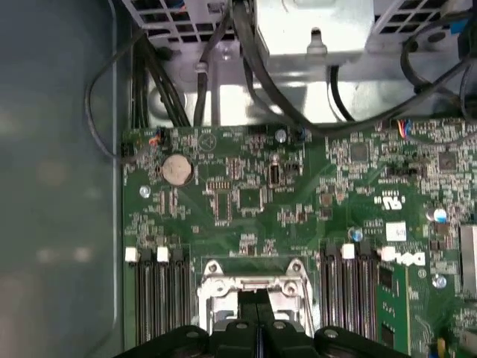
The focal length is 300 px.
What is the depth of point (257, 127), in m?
0.201
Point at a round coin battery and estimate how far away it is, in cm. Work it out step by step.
Pixel: (177, 169)
Edges: (166, 158), (189, 181)
Apparent size = sqrt((189 - 166)**2 + (181 - 158)**2) = 33 px
Physical size ~ 2.2 cm
Depth = focal length * physical size / apparent size = 300 * 2.2 / 33 = 20.0 cm
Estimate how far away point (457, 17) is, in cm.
18.2
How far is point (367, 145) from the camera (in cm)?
19.8
